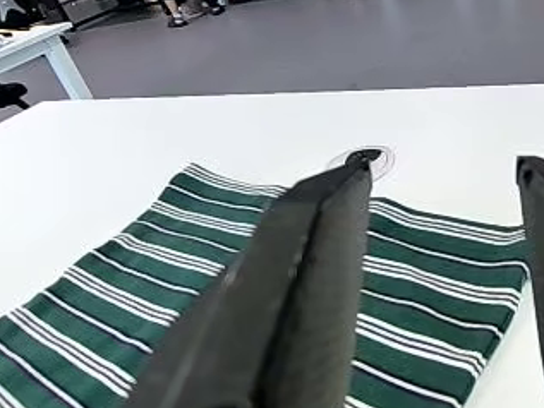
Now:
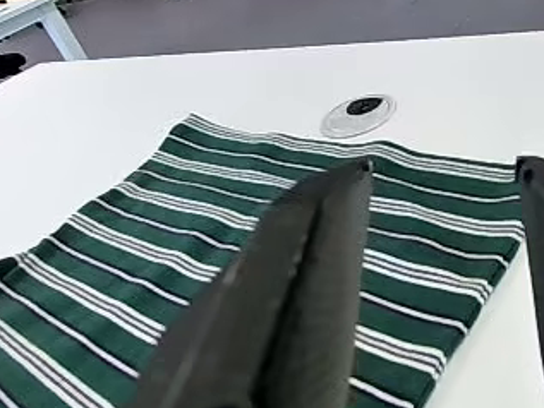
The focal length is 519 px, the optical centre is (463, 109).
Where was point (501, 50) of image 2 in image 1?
[500, 103]
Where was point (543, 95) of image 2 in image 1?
[540, 152]
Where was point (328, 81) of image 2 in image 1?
[327, 131]
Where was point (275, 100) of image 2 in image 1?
[275, 149]
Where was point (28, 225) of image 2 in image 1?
[25, 276]
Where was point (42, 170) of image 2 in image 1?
[41, 217]
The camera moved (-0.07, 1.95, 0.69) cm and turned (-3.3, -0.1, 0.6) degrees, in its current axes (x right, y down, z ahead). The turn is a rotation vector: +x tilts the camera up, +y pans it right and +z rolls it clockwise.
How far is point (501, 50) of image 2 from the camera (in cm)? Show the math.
Match in image 1: (500, 103)
Lens distortion: small
Corrected for the turn = (500, 103) rotated by (3.3, 0.1, -0.6) degrees = (501, 73)
Parallax in y = 73 - 50 = 23 px
Pixels from centre = 73 - 109 = -36 px
Depth = (focal length * move down - pixels from centre * move ahead) / parallax = (519 * 1.95 - (-36) * 0.69) / 23 = (1012.05 - (-24.84)) / 23 = 1036.89 / 23 = 45.1 cm
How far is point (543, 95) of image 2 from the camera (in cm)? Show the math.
Match in image 1: (540, 152)
Lens distortion: small
Corrected for the turn = (540, 152) rotated by (3.3, 0.1, -0.6) degrees = (541, 121)
Parallax in y = 121 - 95 = 26 px
Pixels from centre = 121 - 109 = 12 px
Depth = (focal length * move down - pixels from centre * move ahead) / parallax = (519 * 1.95 - 12 * 0.69) / 26 = (1012.05 - 8.28) / 26 = 1003.77 / 26 = 38.6 cm
